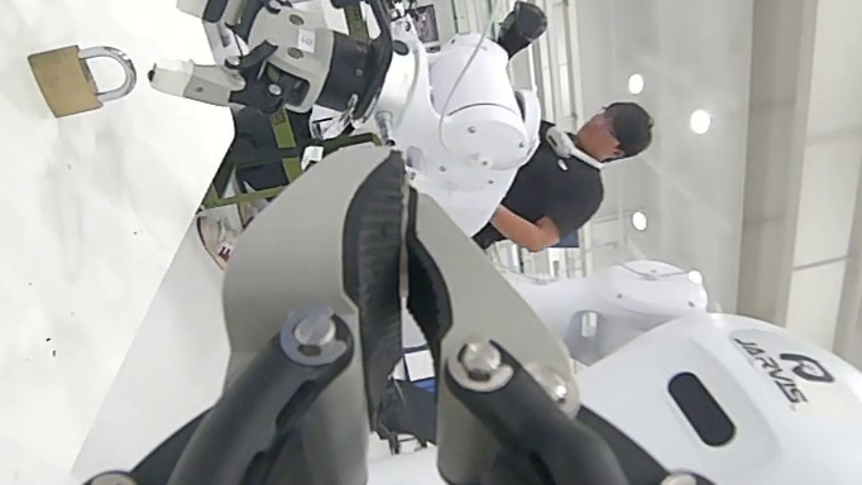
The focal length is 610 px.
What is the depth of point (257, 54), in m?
0.394
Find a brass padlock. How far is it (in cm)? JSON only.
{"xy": [63, 78], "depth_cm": 40.1}
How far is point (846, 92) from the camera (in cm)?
334.6
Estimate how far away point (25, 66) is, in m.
0.389
